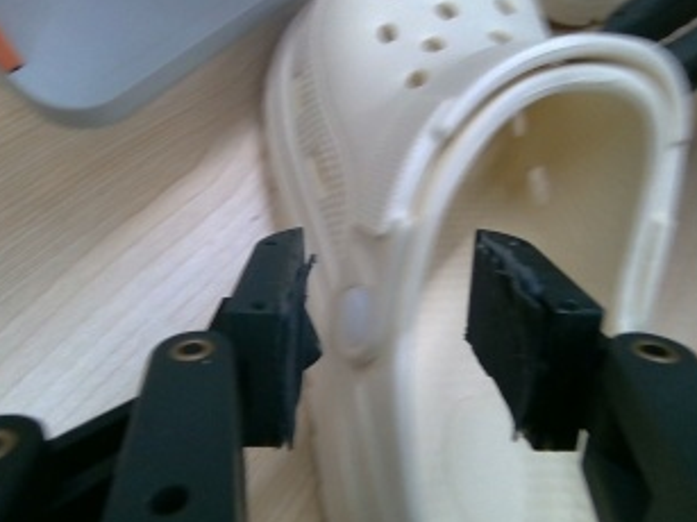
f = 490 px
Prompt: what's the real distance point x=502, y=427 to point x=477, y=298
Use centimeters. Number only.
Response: 10.6

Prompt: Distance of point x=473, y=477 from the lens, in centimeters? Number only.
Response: 17.8

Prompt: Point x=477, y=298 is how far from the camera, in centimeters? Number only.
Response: 10.3

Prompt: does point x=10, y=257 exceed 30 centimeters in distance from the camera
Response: No.

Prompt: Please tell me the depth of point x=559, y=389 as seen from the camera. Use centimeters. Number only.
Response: 7.8

